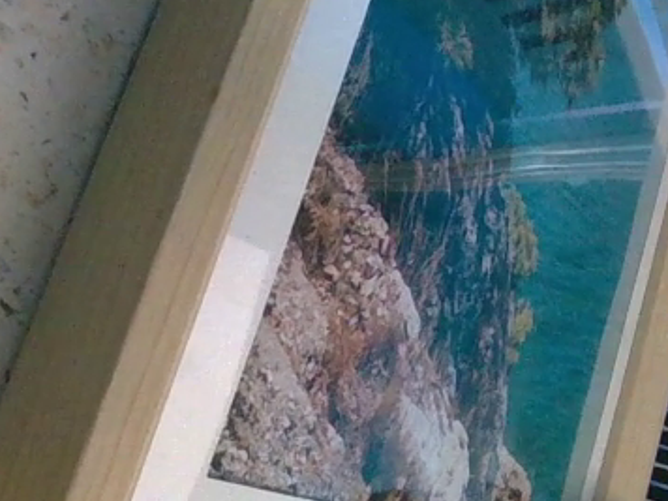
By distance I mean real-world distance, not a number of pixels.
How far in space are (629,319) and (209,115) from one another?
0.322 m

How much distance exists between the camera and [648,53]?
363 mm

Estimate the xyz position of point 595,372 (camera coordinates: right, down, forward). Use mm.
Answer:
(125, 59, 363)

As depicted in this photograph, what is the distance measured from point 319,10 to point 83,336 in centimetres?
9.3

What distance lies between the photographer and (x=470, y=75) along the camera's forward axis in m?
0.233

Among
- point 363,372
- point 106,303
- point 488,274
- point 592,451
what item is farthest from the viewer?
point 592,451

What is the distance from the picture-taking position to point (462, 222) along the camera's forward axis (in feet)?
0.791

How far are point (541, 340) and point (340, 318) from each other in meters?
0.141

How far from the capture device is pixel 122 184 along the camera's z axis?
0.394 feet

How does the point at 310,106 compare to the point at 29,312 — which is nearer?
the point at 29,312

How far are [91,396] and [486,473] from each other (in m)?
0.204

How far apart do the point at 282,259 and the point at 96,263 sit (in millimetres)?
58

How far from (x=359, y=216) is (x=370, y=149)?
1.8 cm

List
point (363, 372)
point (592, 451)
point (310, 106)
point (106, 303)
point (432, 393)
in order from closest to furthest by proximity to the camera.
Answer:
point (106, 303)
point (310, 106)
point (363, 372)
point (432, 393)
point (592, 451)

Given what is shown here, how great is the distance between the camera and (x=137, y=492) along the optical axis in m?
0.139

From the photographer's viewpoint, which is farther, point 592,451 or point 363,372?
point 592,451

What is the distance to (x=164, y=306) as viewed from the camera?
0.374 ft

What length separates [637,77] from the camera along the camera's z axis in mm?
356

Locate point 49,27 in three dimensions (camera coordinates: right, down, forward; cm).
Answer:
(-4.6, -3.6, 11.5)

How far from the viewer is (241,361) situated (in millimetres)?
160

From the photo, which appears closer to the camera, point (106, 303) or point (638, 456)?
point (106, 303)

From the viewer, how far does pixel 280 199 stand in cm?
16.4

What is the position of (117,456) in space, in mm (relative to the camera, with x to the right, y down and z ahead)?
(-33, 32, 108)
